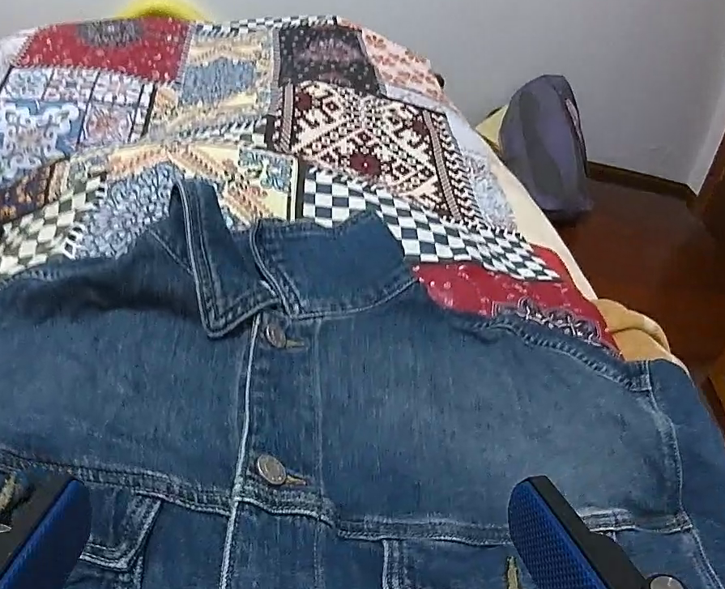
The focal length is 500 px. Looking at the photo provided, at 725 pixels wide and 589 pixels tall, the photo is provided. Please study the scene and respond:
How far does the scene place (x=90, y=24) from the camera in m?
0.623

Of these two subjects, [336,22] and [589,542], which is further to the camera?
[336,22]

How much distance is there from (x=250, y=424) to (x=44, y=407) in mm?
107

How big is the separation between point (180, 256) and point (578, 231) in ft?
4.770

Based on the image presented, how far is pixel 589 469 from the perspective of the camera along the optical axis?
261mm

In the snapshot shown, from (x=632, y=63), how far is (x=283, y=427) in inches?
72.32

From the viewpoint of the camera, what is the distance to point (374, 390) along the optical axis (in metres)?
0.290

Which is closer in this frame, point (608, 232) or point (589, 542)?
point (589, 542)

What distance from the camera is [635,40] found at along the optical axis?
1407mm

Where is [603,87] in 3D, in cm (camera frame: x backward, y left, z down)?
(-153.9, -87.7, -75.2)

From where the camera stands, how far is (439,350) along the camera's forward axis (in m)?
0.324

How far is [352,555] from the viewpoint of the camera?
0.652 feet

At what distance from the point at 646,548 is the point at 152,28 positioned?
2.869ft

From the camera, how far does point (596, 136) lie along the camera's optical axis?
168.2 centimetres

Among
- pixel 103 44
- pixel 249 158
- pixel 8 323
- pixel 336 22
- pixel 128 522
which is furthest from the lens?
pixel 336 22

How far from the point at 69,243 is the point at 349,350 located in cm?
22.6

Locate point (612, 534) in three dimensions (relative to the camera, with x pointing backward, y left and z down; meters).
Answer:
(-0.225, -0.141, 0.124)

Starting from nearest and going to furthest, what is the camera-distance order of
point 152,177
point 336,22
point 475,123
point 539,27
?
1. point 152,177
2. point 336,22
3. point 539,27
4. point 475,123

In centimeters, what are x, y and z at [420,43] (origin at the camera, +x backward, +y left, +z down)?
(-141.6, -19.8, -78.2)

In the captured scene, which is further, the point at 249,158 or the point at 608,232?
the point at 608,232

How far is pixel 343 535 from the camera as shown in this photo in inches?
8.16

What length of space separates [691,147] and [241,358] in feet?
7.127

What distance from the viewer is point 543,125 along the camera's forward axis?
1.407 m
